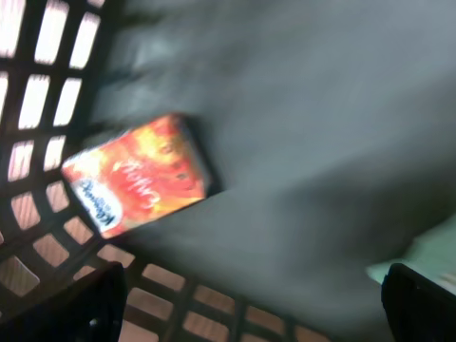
Am I to the right of the snack bag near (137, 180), meaning I should slide left?
(A) No (B) Yes
B
Give the along-axis distance from the fingertip plane to the snack bag.
(A) 9 cm (B) 19 cm
A
